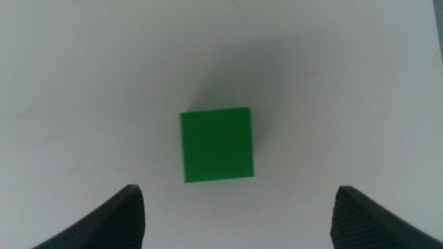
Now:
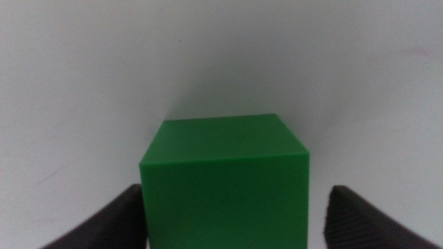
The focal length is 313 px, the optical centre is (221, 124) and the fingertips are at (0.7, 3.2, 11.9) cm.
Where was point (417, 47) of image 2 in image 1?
[312, 71]
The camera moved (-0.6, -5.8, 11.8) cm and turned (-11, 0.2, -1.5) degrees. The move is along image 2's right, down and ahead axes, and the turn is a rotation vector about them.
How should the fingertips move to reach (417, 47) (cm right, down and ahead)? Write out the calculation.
In image 1: (312, 71)
Lens distortion: small
Corrected for the turn = (312, 71) rotated by (11, -0.2, 1.5) degrees = (318, 9)
Shift in x = 318 - 417 = -99 px
Pixels from centre = 318 - 221 = 97 px
Depth = (focal length × move right - pixels from centre × move ahead) / shift = (313 × (-0.6) - 97 × 11.8) / (-99) = (-187.8 - 1144.6) / (-99) = -1332.4 / (-99) = 13.5 cm
Right of the camera = (x - centre x) × depth / focal length = (417 - 221) × 13.5 / 313 = 8.5 cm
Down from the camera = (y - centre y) × depth / focal length = (47 - 124) × 13.5 / 313 = -3.3 cm
Offset = (right, down, depth) - fingertips = (8.5, -3.3, 13.5) - (0.7, 3.2, 11.9) = (7.8, -6.5, 1.6) cm
Would closing now pinch that exact spot? no
